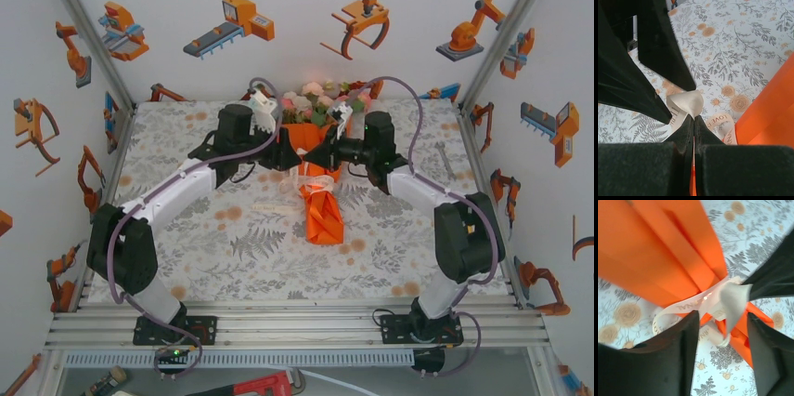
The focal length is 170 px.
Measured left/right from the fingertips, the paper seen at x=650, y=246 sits 9.8 centimetres left.
